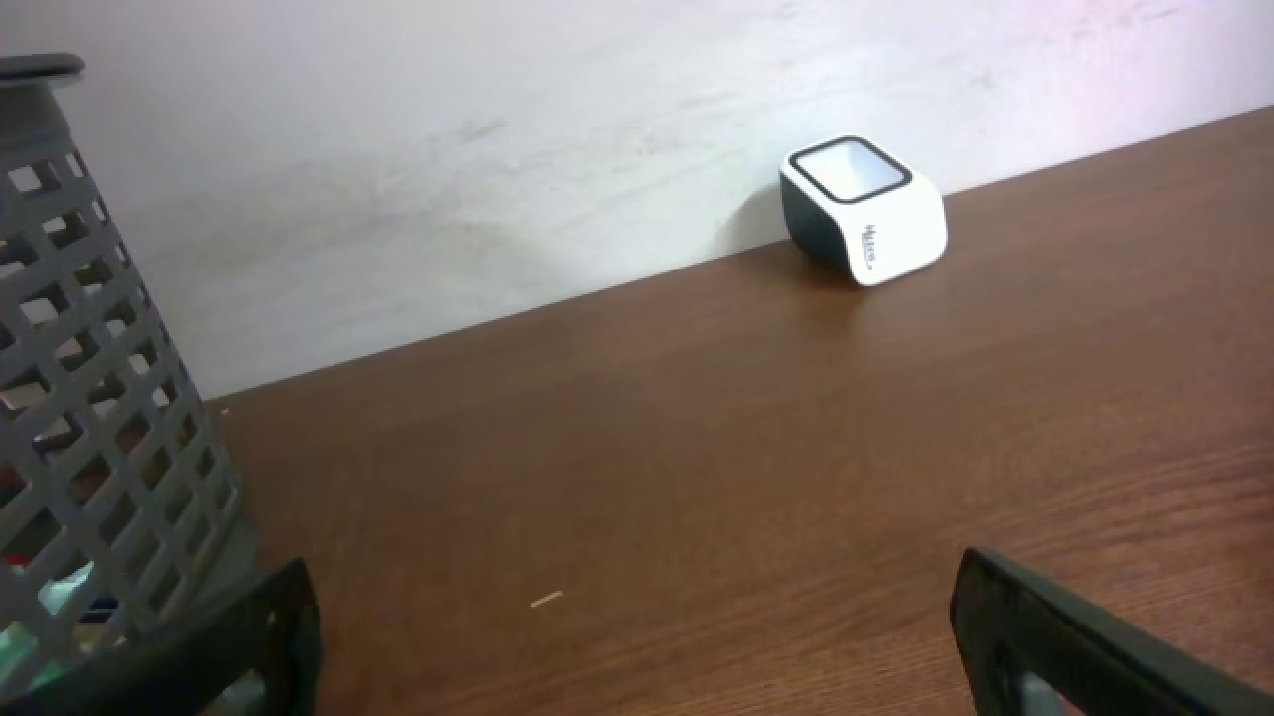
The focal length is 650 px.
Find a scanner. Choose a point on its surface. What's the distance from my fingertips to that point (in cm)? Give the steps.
Where the fingertips would meet: pixel (634, 587), depth ~ 9.5 cm
Scanner: pixel (862, 211), depth ~ 48.2 cm
Forward = object depth - fingertip depth = 48.2 - 9.5 = 38.7 cm
Right of the fingertips ~ 16.7 cm
Down from the fingertips ~ -14.4 cm
Total distance = sqrt(forward**2 + right**2 + down**2) = sqrt(38.7**2 + 16.7**2 + (-14.4)**2) = 44.5 cm
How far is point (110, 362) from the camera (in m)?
0.300
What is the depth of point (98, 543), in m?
0.273
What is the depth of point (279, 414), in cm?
54.5
